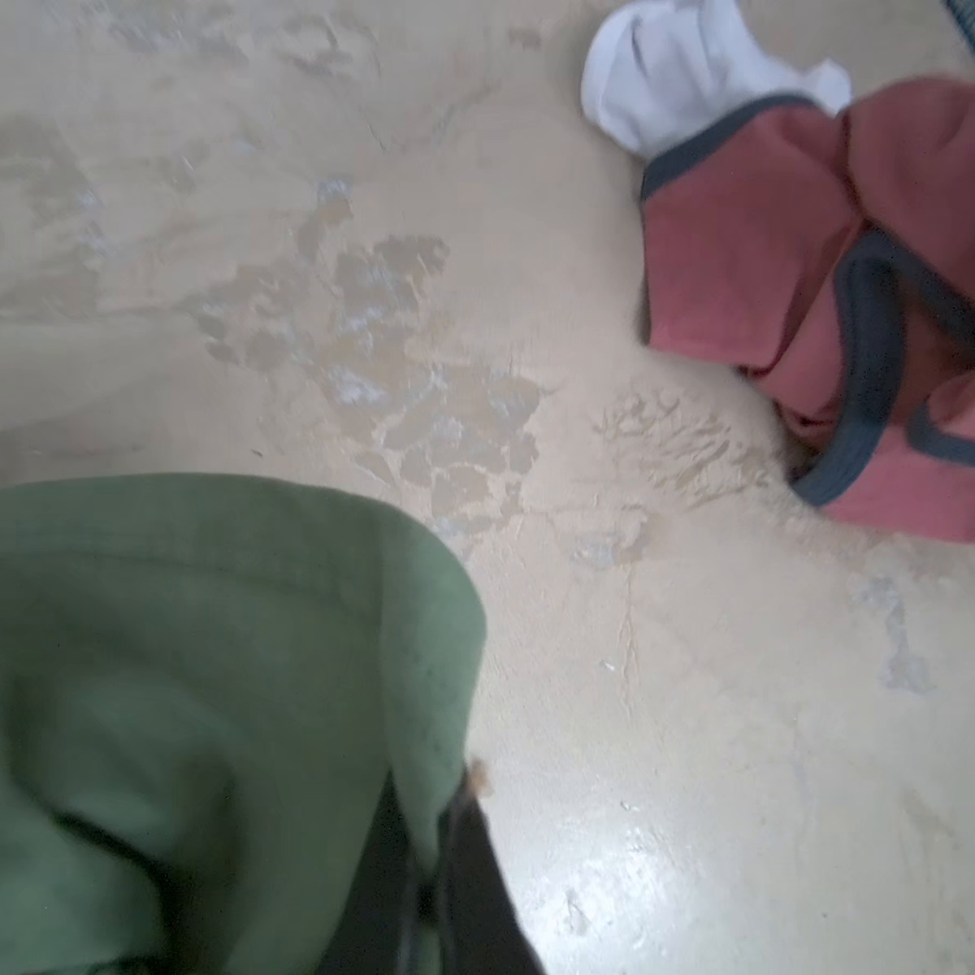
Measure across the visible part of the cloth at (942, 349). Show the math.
Actual span ≈ 19.1 cm
Edge pixels: (928, 78), (953, 539)
Apparent span = √((953 - 928)² + (539 - 78)²) = 462 px
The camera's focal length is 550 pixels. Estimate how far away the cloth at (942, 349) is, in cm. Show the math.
Depth = focal length · actual span / apparent span = 550 · 19.1 / 462 = 22.7 cm
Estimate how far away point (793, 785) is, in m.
0.251
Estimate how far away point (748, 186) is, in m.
0.261
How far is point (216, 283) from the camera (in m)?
0.254
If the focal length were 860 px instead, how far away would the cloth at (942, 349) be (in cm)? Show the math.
Depth = focal length · actual span / apparent span = 860 · 19.1 / 462 = 35.6 cm
